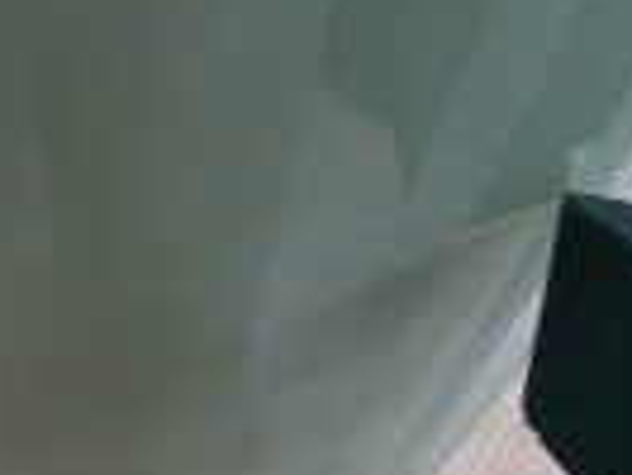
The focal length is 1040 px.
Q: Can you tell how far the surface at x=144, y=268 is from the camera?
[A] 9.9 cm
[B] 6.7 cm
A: A
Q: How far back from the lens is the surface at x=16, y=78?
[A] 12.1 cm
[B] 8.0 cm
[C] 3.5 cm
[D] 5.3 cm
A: B
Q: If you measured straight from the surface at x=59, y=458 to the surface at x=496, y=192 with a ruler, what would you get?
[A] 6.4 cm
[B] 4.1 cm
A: A
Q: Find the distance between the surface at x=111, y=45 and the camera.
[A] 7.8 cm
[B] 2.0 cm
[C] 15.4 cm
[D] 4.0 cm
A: A
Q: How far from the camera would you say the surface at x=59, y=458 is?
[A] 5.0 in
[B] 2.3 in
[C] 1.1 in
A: A
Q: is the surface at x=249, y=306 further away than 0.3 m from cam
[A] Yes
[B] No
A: B
